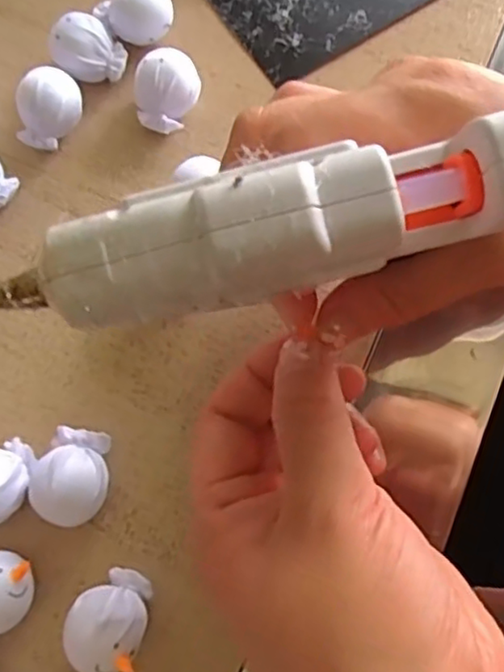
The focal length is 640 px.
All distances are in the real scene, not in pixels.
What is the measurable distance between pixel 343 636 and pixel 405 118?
0.12m

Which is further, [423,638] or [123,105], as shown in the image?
[123,105]

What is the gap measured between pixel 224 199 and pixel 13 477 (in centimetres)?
14.7

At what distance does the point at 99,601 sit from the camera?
21.3 cm

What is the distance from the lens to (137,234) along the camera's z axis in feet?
0.42

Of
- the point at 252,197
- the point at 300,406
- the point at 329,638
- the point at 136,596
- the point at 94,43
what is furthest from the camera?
the point at 94,43

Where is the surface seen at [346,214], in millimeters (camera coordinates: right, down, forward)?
(18, -24, 123)

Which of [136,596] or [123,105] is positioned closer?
[136,596]

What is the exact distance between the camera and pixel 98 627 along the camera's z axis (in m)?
0.20

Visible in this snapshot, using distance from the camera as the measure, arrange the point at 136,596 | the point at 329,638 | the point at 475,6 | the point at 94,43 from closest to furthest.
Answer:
the point at 329,638
the point at 136,596
the point at 94,43
the point at 475,6

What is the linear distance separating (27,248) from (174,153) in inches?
2.81

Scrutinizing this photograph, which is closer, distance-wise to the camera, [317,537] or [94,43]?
[317,537]

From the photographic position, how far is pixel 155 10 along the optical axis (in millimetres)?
257

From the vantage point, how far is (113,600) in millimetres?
214

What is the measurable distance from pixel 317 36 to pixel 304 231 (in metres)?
0.19

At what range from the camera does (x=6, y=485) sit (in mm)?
220

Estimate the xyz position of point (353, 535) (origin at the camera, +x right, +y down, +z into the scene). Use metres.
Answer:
(0.023, 0.045, 0.151)

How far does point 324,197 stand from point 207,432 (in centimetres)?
9.1

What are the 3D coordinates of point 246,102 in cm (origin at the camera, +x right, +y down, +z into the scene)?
(-0.2, -10.2, 27.2)

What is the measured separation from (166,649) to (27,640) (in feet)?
0.16

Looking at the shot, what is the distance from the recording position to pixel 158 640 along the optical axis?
8.89 inches

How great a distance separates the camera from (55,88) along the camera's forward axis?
247 mm

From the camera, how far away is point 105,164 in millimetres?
265
